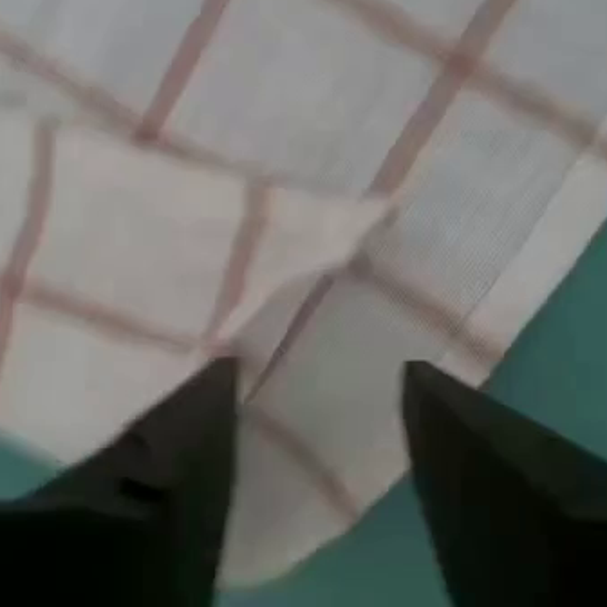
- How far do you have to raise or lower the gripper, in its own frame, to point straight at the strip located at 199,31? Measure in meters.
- Up 0.064 meters.
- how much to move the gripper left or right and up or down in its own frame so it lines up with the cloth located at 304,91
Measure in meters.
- Left 0.001 meters and up 0.049 meters.
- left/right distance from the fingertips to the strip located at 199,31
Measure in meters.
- Left 0.028 meters.
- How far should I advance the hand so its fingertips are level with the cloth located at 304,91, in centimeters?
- 6.0 centimeters.
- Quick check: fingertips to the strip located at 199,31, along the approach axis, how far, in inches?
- 2.7 inches.
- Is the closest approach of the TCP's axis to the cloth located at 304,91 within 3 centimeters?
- No.
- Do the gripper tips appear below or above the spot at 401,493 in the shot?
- Above.
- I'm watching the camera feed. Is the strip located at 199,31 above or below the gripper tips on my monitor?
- Above.
